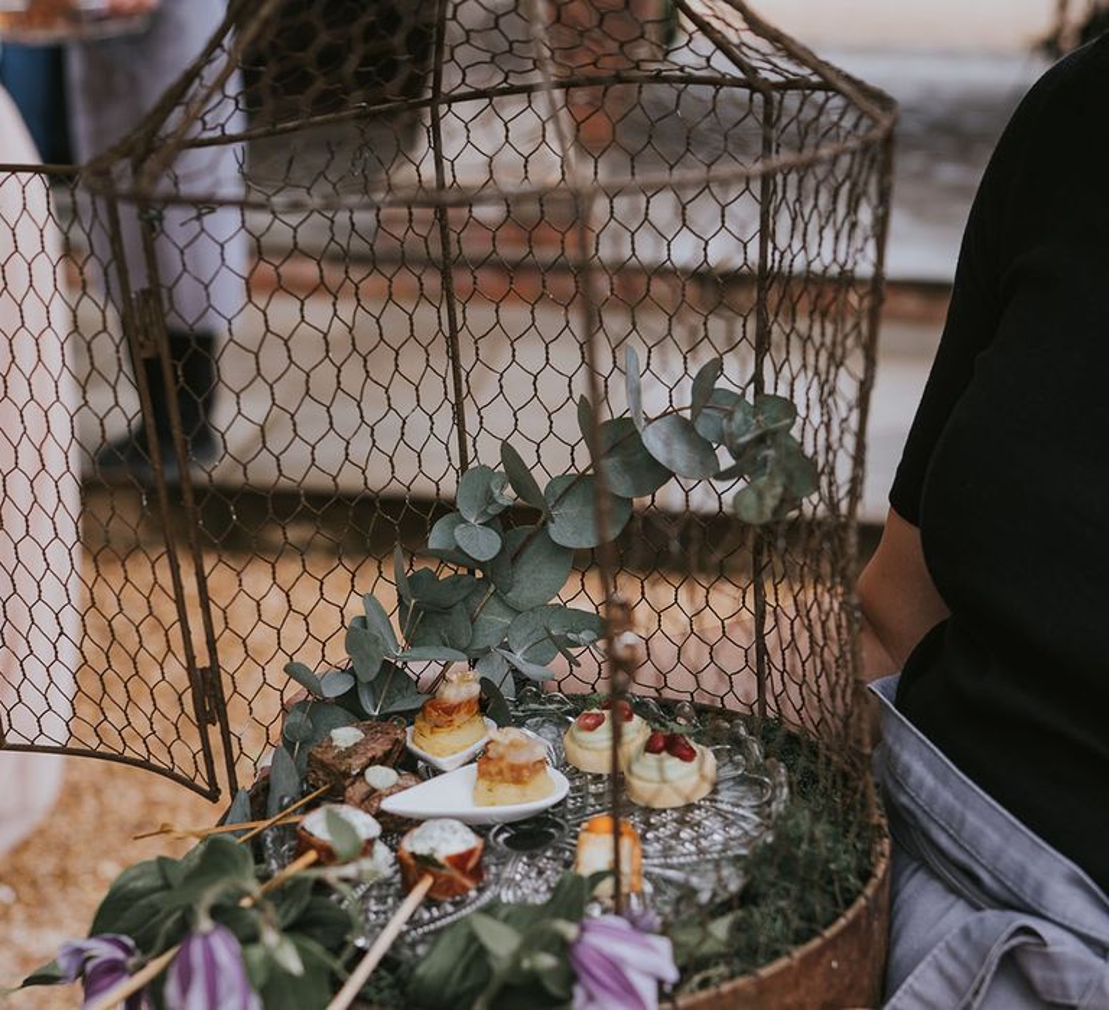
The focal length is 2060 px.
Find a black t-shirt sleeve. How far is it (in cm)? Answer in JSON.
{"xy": [972, 290], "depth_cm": 123.2}
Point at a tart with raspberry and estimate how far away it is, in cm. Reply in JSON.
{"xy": [669, 771], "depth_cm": 104.9}
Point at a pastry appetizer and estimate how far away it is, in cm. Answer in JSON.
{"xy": [353, 755], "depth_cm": 107.7}
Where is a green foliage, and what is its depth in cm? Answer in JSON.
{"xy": [539, 554], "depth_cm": 115.7}
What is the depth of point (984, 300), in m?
1.22
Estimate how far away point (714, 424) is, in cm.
108.4
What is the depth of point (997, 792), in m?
1.10
